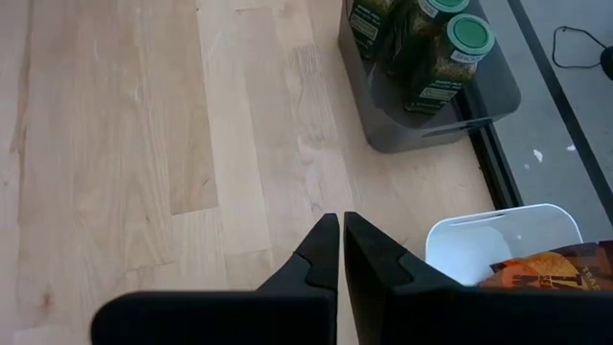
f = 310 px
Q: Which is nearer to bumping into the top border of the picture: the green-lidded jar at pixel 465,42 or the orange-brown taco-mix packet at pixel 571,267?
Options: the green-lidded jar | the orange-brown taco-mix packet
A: the green-lidded jar
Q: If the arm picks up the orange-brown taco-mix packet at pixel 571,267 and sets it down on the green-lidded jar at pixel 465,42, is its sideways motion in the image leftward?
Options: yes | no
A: yes
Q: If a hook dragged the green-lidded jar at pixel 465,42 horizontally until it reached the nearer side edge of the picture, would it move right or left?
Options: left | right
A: right
